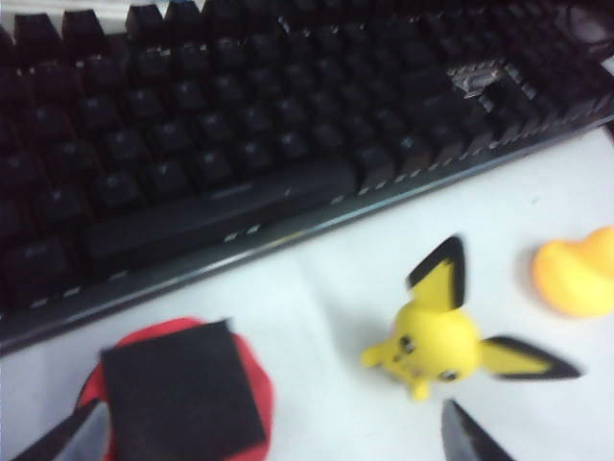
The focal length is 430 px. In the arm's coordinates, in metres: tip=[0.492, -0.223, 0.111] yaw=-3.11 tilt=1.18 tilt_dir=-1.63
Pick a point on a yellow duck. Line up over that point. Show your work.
Yellow duck: pixel (572, 271)
Where the gripper would land: (260, 430)
Error right in the image ≈ 0.148 m
Error up in the image ≈ 0.089 m
Image right, in the arm's axes = (cos(yaw), sin(yaw)) = (cos(-3.11), sin(-3.11)) = (-1.000, -0.032)
Image up, in the arm's axes = (-sin(yaw), cos(yaw)) = (0.032, -1.000)
Move = error right × image right + error up × image up = 0.148 × (-1.000, -0.032) + 0.089 × (0.032, -1.000) = (-0.145, -0.094) m
New position = tip + move = (0.492, -0.223) + (-0.145, -0.094) = (0.347, -0.317) m
Distance to move = √((-0.145)² + (-0.094)²) = 0.173 m
Lined up already (within 0.02 m)? 0.173 ≥ 0.02, so no
